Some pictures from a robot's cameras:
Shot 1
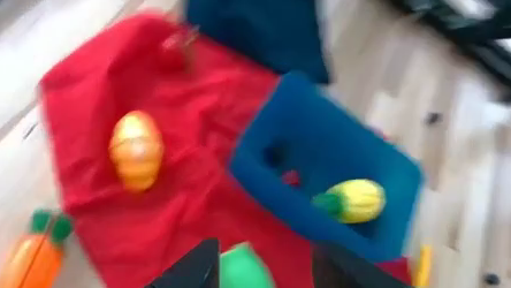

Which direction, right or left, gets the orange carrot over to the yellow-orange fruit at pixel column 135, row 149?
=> right
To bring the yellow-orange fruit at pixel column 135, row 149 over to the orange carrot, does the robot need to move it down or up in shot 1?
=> down
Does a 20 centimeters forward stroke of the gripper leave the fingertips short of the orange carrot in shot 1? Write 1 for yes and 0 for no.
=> 0
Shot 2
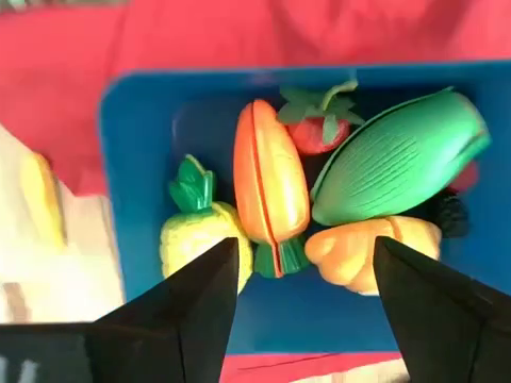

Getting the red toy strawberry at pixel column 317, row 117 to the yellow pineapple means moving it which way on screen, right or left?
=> left
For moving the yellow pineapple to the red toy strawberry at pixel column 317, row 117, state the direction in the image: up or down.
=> up
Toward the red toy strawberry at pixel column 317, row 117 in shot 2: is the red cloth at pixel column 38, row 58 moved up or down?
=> down
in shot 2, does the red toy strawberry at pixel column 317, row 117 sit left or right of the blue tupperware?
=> right
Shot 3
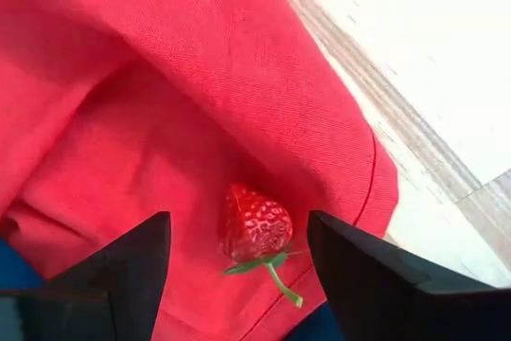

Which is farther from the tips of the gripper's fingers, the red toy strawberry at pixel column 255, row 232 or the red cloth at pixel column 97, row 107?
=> the red cloth
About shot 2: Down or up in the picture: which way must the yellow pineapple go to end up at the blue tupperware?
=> up
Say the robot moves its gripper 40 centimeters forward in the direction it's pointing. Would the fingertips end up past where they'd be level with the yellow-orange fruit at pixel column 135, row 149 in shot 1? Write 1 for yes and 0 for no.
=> 1
